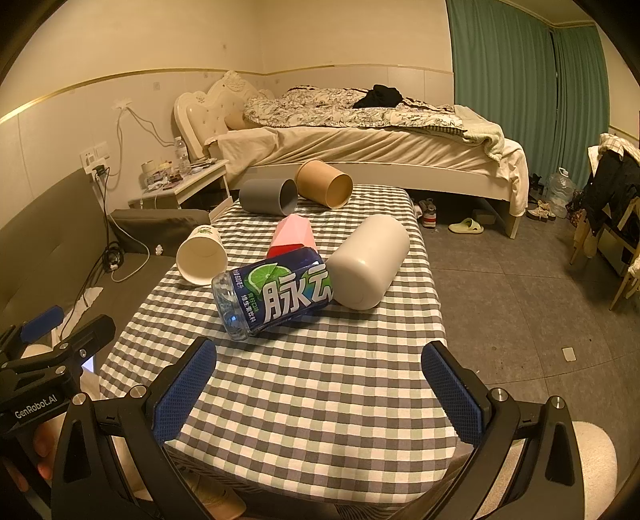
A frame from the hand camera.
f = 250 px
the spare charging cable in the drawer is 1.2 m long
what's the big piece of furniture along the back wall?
a bed
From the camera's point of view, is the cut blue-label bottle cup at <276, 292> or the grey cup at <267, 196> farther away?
grey cup
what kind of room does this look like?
a bedroom
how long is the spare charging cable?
1.2 m
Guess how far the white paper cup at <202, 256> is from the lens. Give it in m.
0.309
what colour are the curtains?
green, slightly teal
